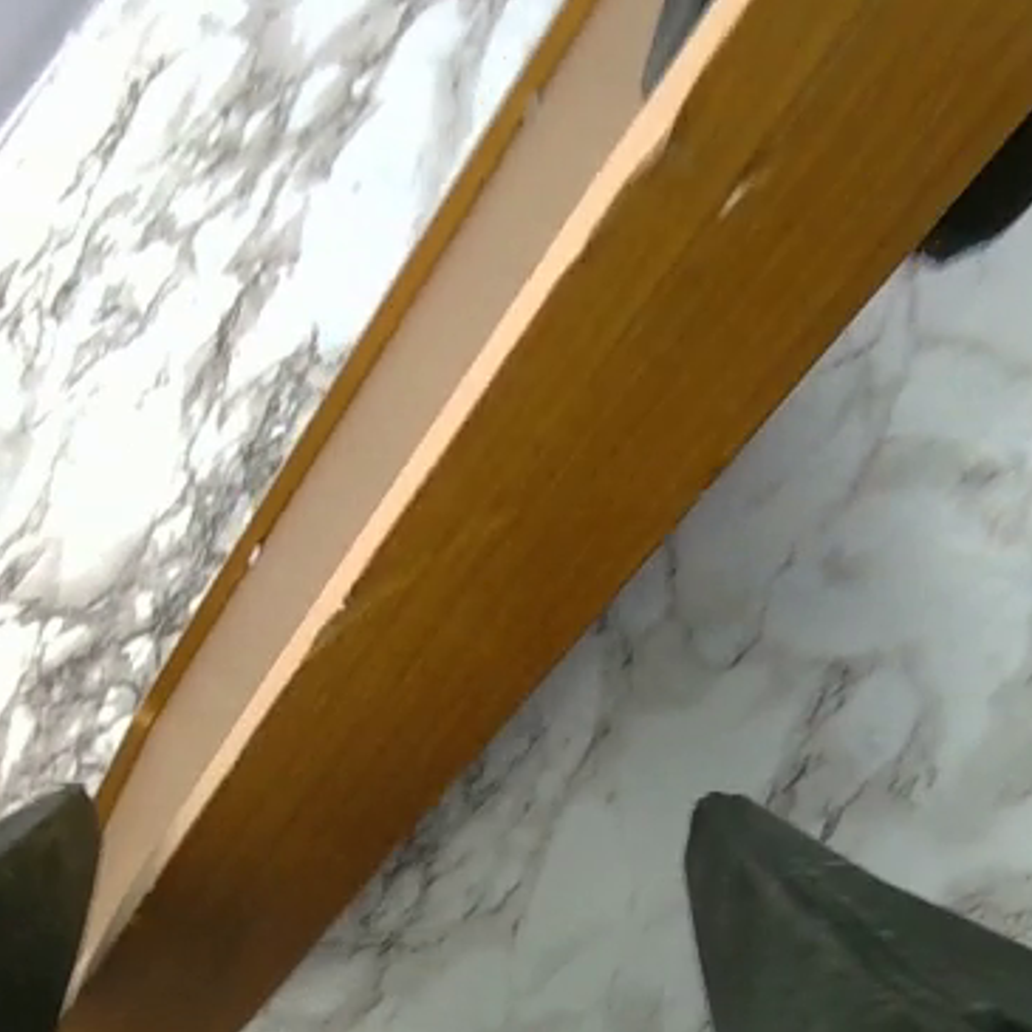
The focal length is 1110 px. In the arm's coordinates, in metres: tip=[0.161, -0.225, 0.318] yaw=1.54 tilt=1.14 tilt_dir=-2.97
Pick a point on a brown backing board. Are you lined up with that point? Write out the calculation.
Brown backing board: pixel (812, 131)
Going straight down, the gripper lands at: (398, 823)
Error right in the picture: about 0.063 m
Error up in the picture: about 0.040 m
Picture right, in the arm's axes = (cos(yaw), sin(yaw)) = (cos(1.54), sin(1.54)) = (0.031, 1.000)
Picture up, in the arm's axes = (-sin(yaw), cos(yaw)) = (-1.000, 0.031)
Move = error right * picture right + error up * picture up = 0.063 * (0.031, 1.000) + 0.040 * (-1.000, 0.031) = (-0.038, 0.064) m
New position = tip + move = (0.161, -0.225) + (-0.038, 0.064) = (0.123, -0.161) m
Distance to move = sqrt((-0.038)^2 + 0.064^2) = 0.074 m
Lined up (within 0.02 m)? 0.074 >= 0.02, so no
